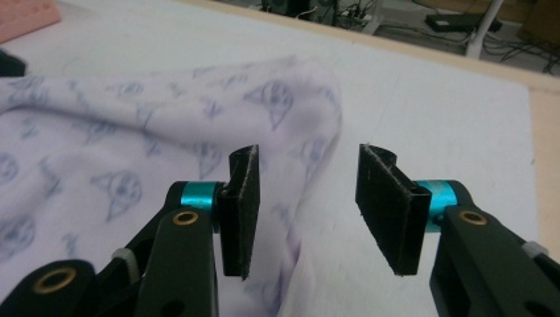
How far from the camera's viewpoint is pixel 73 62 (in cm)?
33.5

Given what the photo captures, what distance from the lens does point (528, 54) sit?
1.629 metres

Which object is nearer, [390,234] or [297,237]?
[390,234]

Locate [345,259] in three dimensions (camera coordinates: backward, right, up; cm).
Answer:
(-17.5, 4.0, -6.2)

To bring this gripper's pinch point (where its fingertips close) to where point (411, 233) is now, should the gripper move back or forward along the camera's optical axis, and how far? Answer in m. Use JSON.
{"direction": "back", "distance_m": 0.040}

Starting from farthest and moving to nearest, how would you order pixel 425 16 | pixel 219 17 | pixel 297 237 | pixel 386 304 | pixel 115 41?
pixel 425 16 → pixel 219 17 → pixel 115 41 → pixel 297 237 → pixel 386 304

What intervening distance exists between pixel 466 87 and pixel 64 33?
0.506 m

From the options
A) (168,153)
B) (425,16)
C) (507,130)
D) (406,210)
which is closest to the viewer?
(406,210)

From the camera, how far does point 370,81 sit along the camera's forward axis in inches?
12.08

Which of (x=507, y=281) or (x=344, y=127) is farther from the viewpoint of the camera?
(x=344, y=127)

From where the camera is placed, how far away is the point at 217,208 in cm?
7.8

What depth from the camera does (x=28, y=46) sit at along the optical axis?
36.2cm

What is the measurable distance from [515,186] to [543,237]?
4.1cm

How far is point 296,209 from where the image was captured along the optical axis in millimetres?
199

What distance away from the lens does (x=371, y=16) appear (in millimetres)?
1825

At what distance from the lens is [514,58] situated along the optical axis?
5.250ft

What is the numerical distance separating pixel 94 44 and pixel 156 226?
1.299 feet

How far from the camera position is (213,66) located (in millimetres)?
328

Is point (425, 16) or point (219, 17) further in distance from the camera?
point (425, 16)

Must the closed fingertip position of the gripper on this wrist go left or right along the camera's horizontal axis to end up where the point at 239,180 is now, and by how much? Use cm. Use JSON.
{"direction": "left", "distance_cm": 2.0}

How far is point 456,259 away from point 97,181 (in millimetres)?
219

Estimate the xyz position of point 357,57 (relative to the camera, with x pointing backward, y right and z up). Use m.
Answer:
(-0.341, 0.092, 0.120)

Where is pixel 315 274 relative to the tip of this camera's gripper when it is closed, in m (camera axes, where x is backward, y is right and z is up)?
(-0.057, 0.012, -0.062)

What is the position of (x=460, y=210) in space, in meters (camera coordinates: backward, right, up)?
(-0.069, 0.044, -0.013)

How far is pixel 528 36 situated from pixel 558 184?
2.133 metres

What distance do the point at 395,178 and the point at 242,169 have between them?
44 mm

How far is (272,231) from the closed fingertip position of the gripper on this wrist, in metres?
0.085
